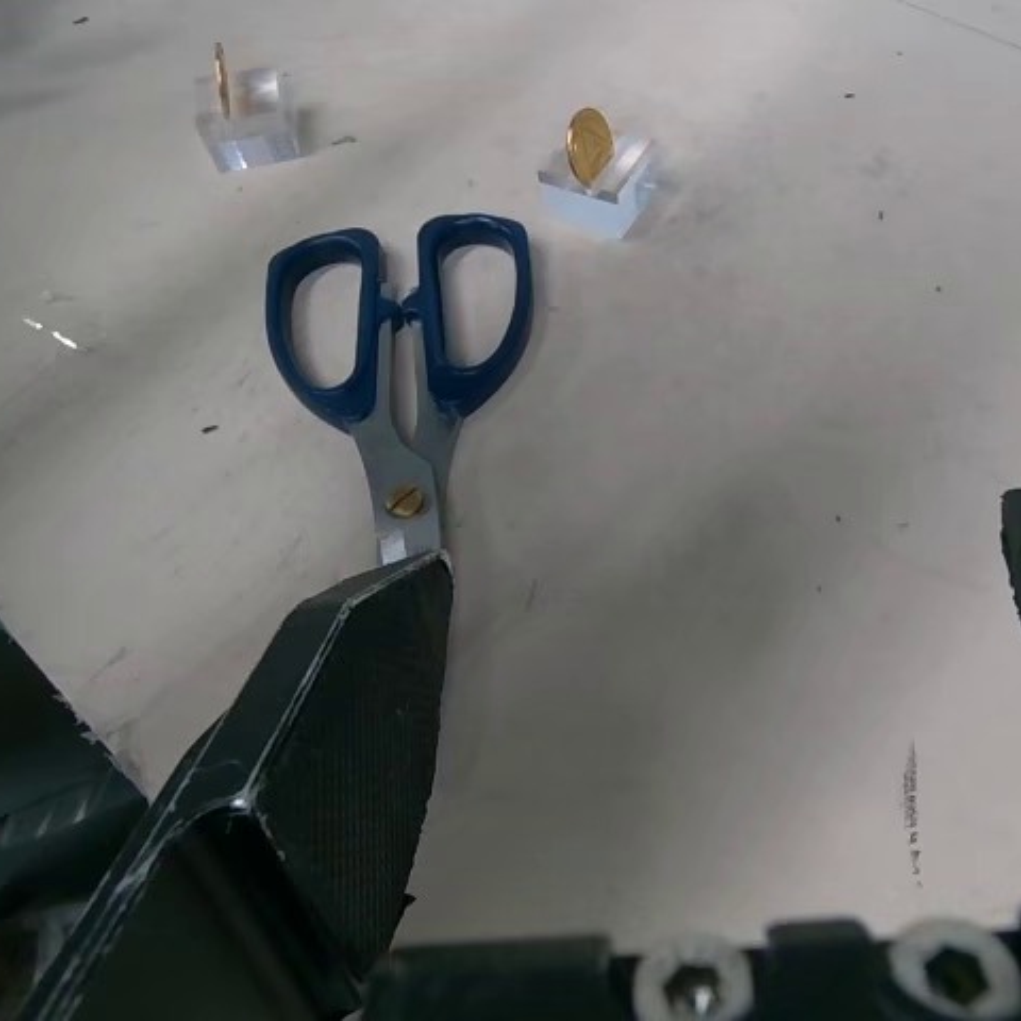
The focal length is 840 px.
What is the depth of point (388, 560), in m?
0.214
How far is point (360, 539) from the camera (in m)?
0.222
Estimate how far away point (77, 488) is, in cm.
22.7
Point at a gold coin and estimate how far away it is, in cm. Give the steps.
Pixel: (588, 137)
Endpoints: (590, 109), (590, 186)
Size in the image = 186 - 109 = 77 px
Physical size ~ 2.4 cm
Distance from the camera = focal length * physical size / size in the image = 840 * 2.4 / 77 = 26.2 cm
